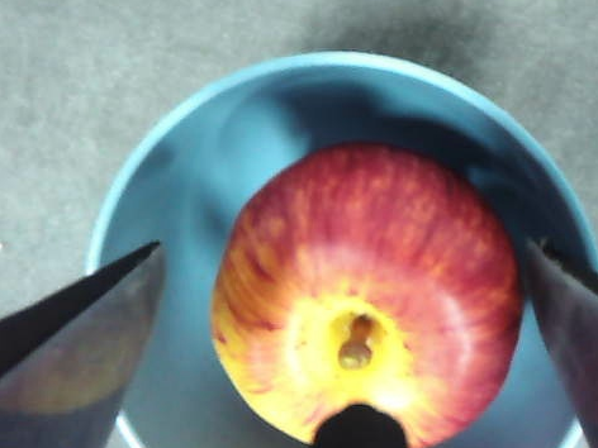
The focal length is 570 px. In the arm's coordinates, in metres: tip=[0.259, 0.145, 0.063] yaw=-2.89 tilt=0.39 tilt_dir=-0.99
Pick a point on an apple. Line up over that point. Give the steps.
Apple: at (366, 292)
Going straight down, the gripper lands at: (351, 256)
Offset right in the image ≈ 0.005 m
Offset up in the image ≈ -0.004 m
Image right, in the arm's axes = (cos(yaw), sin(yaw)) = (cos(-2.89), sin(-2.89)) = (-0.969, -0.249)
Image up, in the arm's axes = (-sin(yaw), cos(yaw)) = (0.249, -0.969)
Move = offset right × image right + offset up × image up = 0.005 × (-0.969, -0.249) + (-0.004) × (0.249, -0.969) = (-0.006, 0.003) m
New position = tip + move = (0.259, 0.145) + (-0.006, 0.003) = (0.253, 0.148) m
Distance to move = √((-0.006)² + 0.003²) = 0.007 m
Lined up before moving (within 0.02 m)? 0.007 < 0.02, so yes
